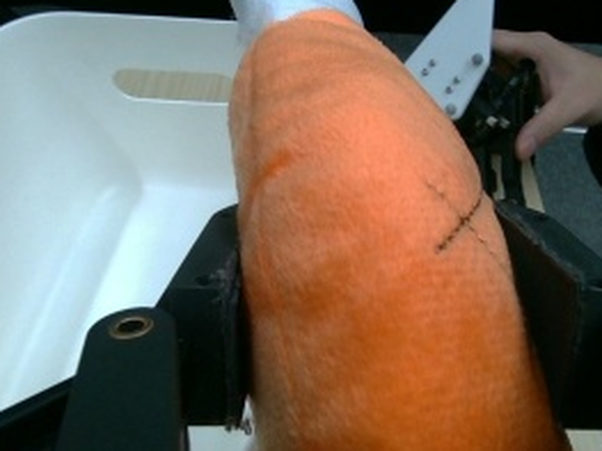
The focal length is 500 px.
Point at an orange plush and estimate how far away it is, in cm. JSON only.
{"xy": [399, 394], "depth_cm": 6.6}
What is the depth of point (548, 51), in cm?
35.8
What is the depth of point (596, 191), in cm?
133.3
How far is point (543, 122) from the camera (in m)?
0.34
